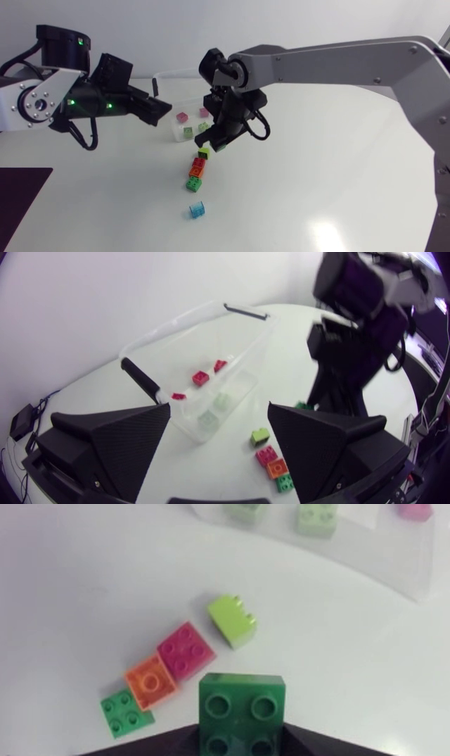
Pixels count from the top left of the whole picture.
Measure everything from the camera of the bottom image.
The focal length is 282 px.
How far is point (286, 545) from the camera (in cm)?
22.5
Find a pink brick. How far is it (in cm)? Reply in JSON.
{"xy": [185, 650], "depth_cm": 19.7}
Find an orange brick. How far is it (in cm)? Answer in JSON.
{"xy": [150, 679], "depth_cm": 19.7}
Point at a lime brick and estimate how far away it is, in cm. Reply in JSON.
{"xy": [231, 620], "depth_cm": 18.7}
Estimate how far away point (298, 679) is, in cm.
21.1
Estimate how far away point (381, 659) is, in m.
0.210
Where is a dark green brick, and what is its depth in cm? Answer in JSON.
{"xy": [244, 715], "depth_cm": 9.6}
